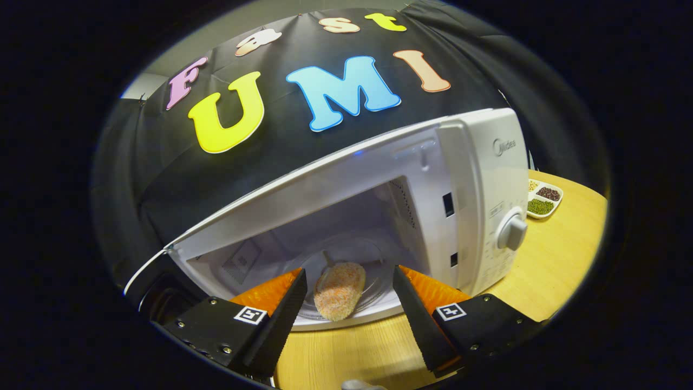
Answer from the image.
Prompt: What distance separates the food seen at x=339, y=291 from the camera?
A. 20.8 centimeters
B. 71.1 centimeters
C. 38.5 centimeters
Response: A. 20.8 centimeters

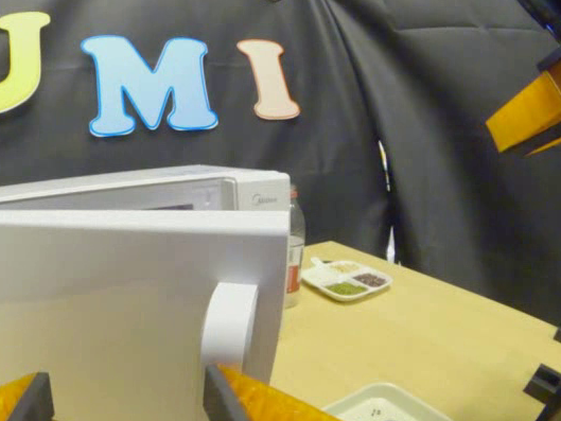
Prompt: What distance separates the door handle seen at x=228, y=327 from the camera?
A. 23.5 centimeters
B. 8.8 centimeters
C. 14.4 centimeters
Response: C. 14.4 centimeters

